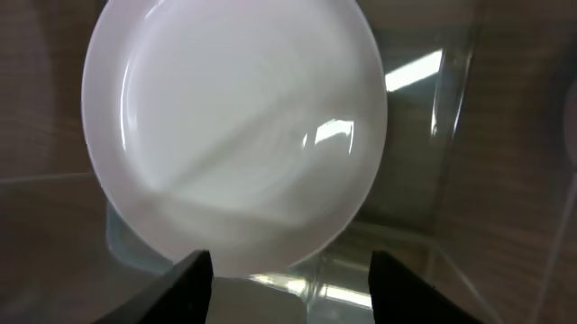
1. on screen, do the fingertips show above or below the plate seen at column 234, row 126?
below
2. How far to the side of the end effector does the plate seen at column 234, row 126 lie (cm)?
left: 3.4
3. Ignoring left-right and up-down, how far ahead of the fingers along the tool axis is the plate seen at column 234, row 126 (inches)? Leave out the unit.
4.5
